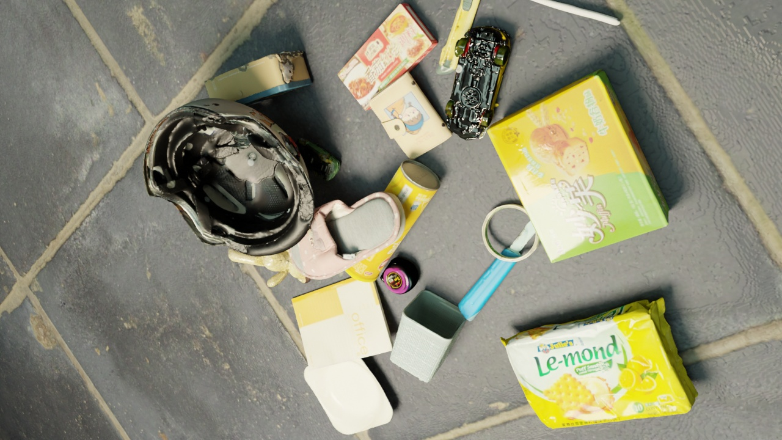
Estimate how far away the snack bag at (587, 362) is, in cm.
81.5
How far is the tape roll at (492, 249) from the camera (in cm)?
83.1
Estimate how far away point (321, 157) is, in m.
0.930
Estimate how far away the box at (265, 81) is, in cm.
92.8
